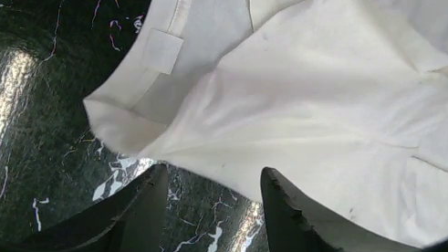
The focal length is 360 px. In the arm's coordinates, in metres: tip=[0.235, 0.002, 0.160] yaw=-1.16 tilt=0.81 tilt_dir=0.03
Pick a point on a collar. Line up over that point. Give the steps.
Collar: pixel (170, 16)
Where the gripper would land: (152, 130)
Error right in the image ≈ 0.017 m
Error up in the image ≈ 0.089 m
Image right, in the arm's axes = (cos(yaw), sin(yaw)) = (cos(-1.16), sin(-1.16)) = (0.399, -0.917)
Image up, in the arm's axes = (-sin(yaw), cos(yaw)) = (0.917, 0.399)
Move = error right * image right + error up * image up = 0.017 * (0.399, -0.917) + 0.089 * (0.917, 0.399) = (0.088, 0.020) m
New position = tip + move = (0.235, 0.002) + (0.088, 0.020) = (0.323, 0.022) m
Length of the move = sqrt(0.088^2 + 0.020^2) = 0.090 m
Lined up to begin with (within 0.02 m)? 0.090 >= 0.02, so no
